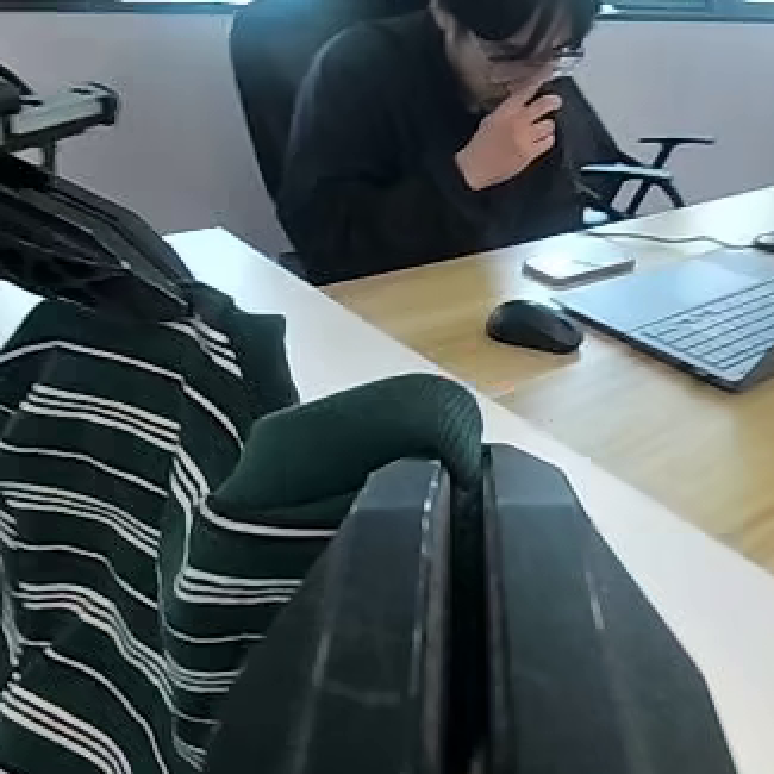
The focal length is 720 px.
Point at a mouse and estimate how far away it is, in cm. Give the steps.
Location: (537, 325)
Opposite edges: (491, 316), (582, 336)
Size in the image = sqrt((582 - 491)^2 + (336 - 316)^2) = 93 px
Real size: about 9.6 cm
Depth = focal length * real size / size in the image = 720 * 9.6 / 93 = 74.3 cm
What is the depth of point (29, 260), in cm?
21.3
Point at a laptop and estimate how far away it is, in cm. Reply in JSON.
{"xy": [737, 317], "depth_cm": 80.7}
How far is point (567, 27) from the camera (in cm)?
92.4
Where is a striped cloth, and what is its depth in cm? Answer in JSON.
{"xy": [101, 544], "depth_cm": 22.9}
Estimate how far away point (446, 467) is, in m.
0.099
